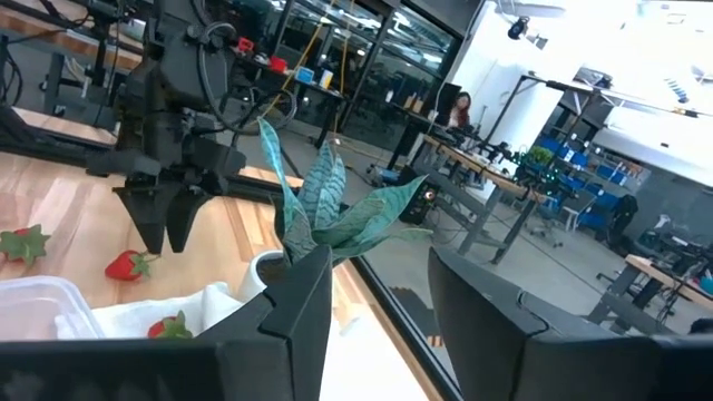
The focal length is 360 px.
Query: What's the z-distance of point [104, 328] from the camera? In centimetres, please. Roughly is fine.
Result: 33 cm or so.
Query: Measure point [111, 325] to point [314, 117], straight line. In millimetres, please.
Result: Close to 4226 mm.
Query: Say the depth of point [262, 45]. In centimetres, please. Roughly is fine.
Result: It's 382 cm away.
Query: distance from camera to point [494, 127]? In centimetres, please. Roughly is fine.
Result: It's roughly 464 cm from the lens.
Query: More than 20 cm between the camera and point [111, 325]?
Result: Yep.
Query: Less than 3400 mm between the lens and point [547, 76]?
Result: Nope.
